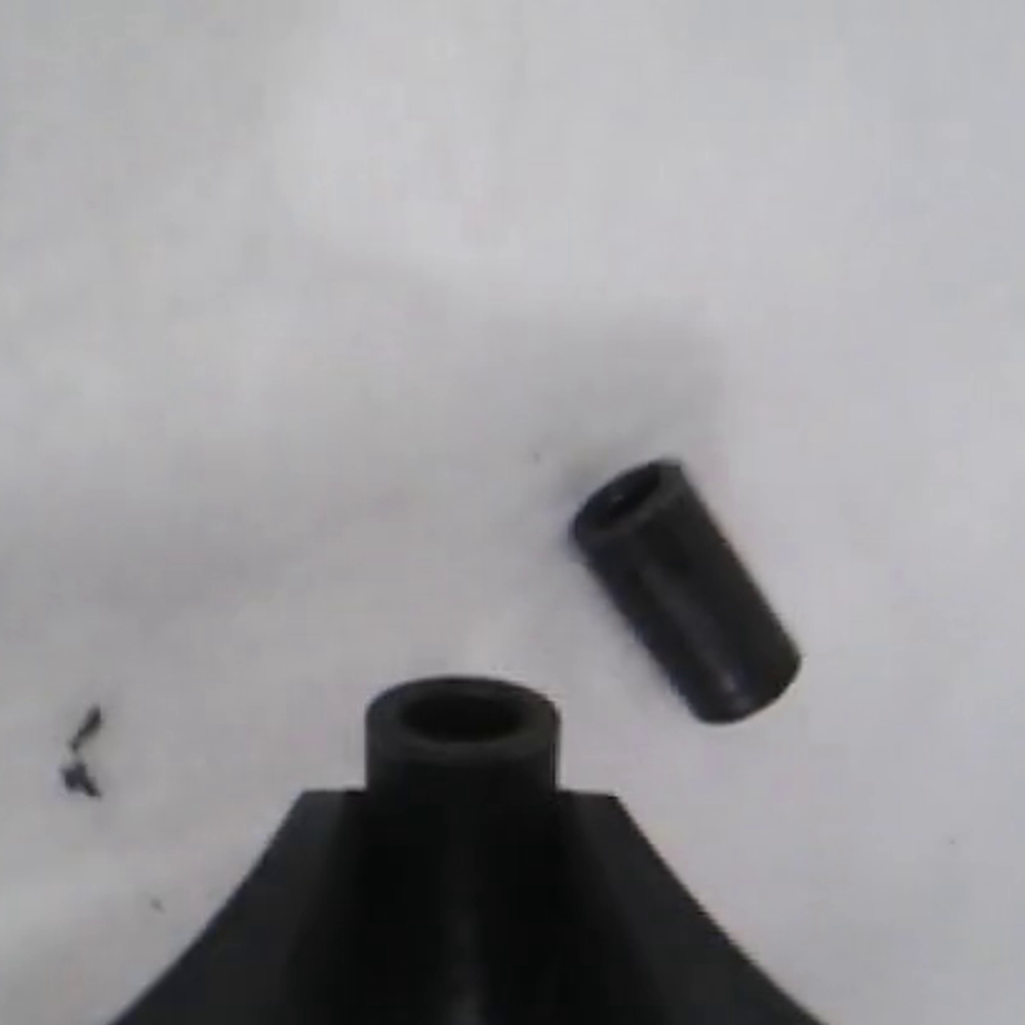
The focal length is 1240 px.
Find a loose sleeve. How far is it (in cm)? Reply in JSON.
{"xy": [684, 586], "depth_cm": 19.3}
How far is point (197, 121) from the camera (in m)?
0.168
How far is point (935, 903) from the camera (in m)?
0.241
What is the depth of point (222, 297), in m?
0.173
